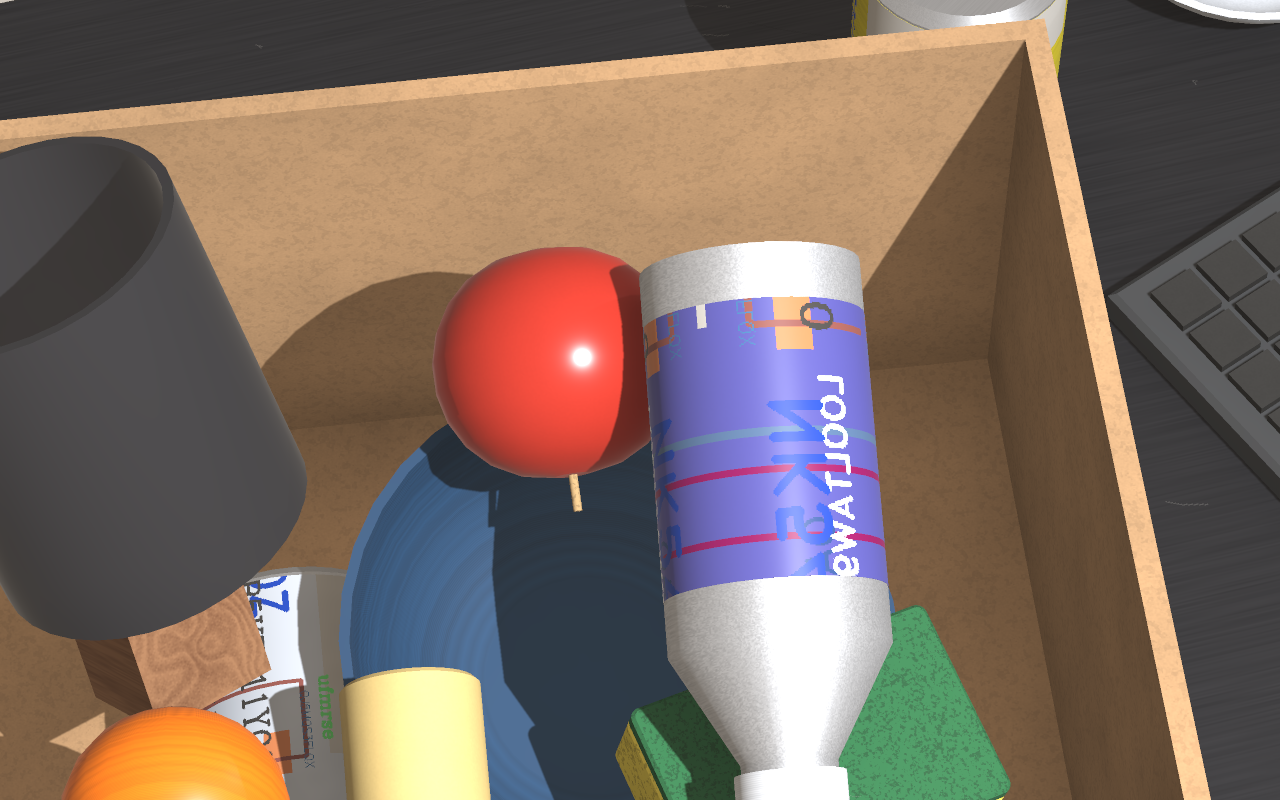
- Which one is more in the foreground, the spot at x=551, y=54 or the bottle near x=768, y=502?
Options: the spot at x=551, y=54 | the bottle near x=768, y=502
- the bottle near x=768, y=502
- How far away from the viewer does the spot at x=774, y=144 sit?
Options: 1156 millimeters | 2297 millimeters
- 1156 millimeters
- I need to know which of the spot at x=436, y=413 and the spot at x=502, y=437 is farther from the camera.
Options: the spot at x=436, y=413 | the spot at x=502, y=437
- the spot at x=436, y=413
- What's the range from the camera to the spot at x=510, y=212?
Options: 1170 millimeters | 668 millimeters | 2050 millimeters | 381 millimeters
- 1170 millimeters
